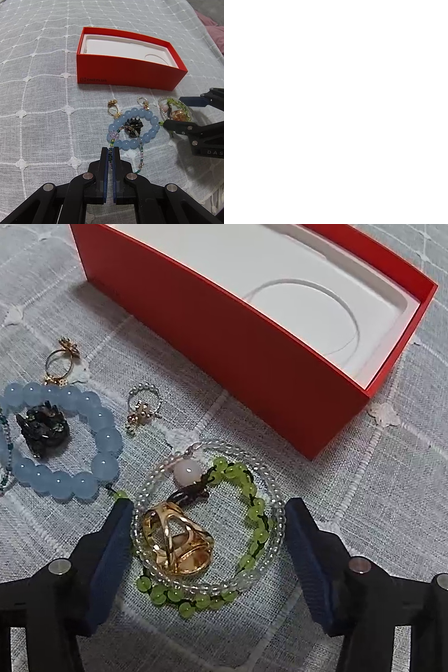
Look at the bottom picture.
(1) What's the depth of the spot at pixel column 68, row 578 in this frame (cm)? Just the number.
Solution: 7.1
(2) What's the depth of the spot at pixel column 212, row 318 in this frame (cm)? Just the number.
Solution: 11.0
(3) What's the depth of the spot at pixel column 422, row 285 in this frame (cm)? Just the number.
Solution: 11.3
